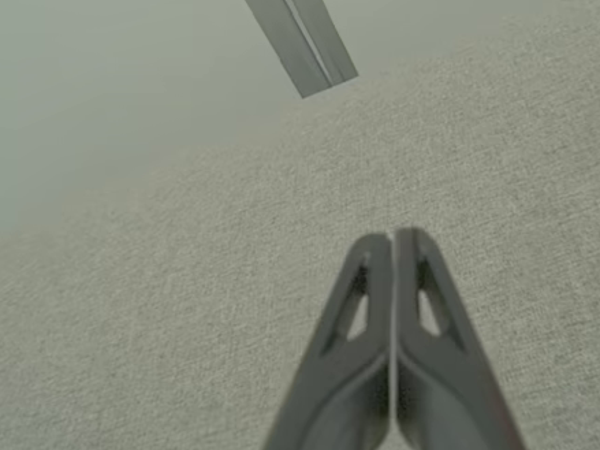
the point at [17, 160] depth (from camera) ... 0.898m
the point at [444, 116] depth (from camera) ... 0.348m
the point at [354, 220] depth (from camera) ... 0.312m
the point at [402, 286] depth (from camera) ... 0.093m
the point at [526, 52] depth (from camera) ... 0.364m
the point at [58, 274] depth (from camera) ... 0.423m
